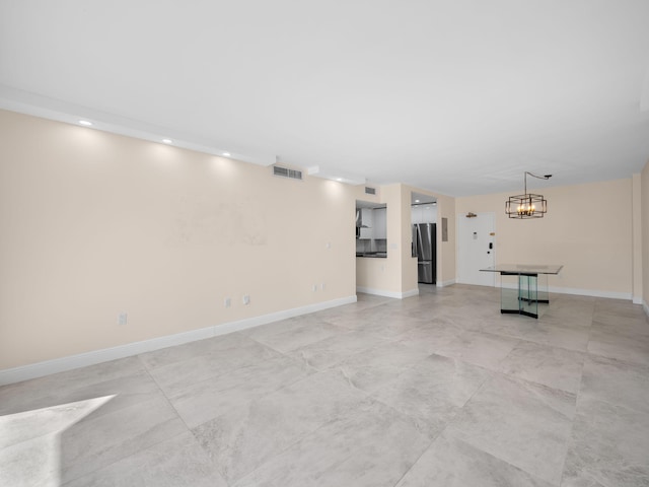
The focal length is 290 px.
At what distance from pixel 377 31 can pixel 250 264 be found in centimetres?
346

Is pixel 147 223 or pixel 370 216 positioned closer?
pixel 147 223

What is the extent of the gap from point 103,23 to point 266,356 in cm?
314

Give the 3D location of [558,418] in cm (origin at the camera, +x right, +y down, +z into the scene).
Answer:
(170, 127, 209)

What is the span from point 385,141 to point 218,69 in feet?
7.64

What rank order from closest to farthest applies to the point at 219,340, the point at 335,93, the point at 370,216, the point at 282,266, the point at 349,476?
1. the point at 349,476
2. the point at 335,93
3. the point at 219,340
4. the point at 282,266
5. the point at 370,216

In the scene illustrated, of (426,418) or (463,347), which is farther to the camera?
(463,347)

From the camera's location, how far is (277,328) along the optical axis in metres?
4.40

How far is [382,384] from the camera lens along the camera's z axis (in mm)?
2631

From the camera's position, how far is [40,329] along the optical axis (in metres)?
2.85

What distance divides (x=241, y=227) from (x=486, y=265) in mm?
7044

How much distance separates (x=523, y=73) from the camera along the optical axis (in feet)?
7.68

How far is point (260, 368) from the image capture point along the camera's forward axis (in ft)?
9.80

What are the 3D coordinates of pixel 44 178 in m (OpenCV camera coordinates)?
(-2.81, -0.65, 2.88)

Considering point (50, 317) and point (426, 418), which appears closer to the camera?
point (426, 418)

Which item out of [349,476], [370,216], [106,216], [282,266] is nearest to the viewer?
[349,476]

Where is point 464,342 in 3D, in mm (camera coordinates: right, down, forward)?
(1807, 1272, 3699)

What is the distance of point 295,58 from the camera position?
7.01 feet

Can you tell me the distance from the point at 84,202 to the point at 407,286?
604 centimetres

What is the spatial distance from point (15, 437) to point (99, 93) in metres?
2.77

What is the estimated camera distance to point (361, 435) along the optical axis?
1919 mm

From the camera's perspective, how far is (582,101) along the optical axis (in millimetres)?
2803

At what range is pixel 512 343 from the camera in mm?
3648
